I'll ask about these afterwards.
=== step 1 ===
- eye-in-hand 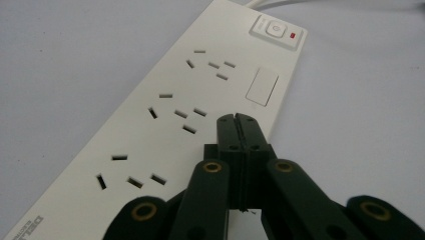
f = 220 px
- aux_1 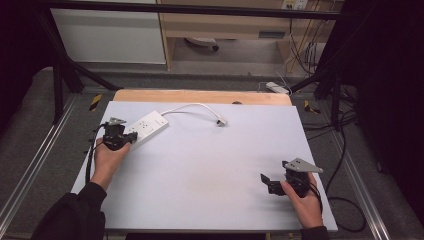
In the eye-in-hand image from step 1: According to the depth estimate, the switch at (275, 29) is 17.0 centimetres from the camera.
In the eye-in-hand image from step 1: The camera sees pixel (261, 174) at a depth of 7.8 centimetres.
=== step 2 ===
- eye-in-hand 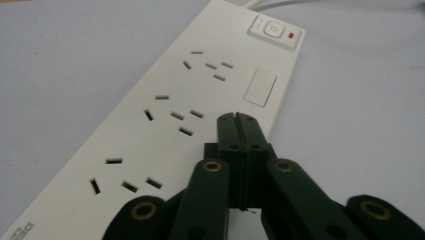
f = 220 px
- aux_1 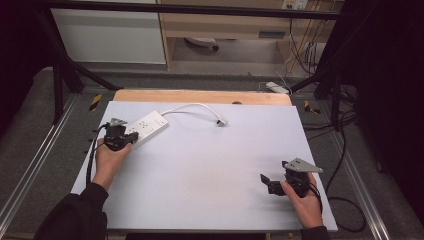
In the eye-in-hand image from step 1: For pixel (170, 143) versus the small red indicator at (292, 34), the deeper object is the small red indicator at (292, 34).
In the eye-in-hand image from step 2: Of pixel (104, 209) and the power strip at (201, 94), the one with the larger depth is the power strip at (201, 94).
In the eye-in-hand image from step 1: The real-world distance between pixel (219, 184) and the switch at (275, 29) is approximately 14.6 centimetres.
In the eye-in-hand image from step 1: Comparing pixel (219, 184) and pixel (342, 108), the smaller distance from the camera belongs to pixel (219, 184).
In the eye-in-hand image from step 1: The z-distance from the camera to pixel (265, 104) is 13.5 centimetres.
